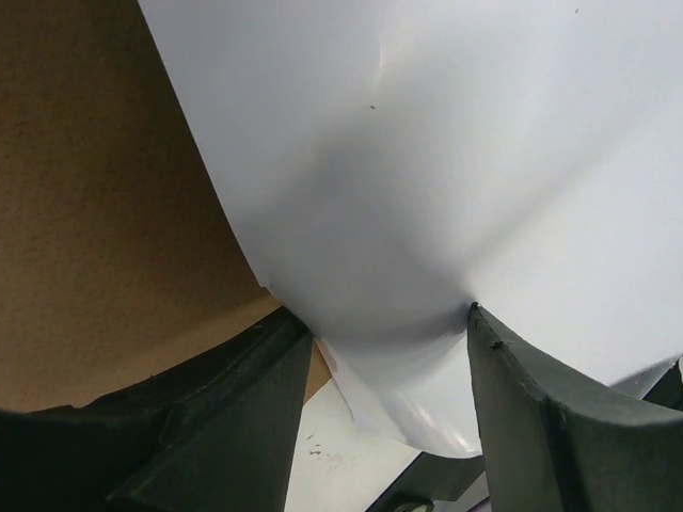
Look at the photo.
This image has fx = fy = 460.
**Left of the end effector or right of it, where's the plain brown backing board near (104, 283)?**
Left!

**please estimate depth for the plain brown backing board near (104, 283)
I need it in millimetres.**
Depth: 122 millimetres.

